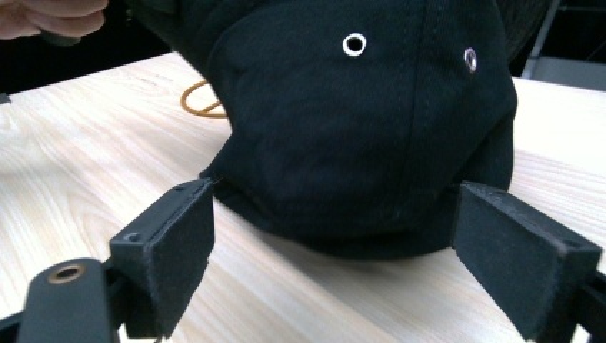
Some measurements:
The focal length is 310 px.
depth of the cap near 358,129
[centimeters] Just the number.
12.1
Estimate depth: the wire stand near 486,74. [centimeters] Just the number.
Wire stand not found
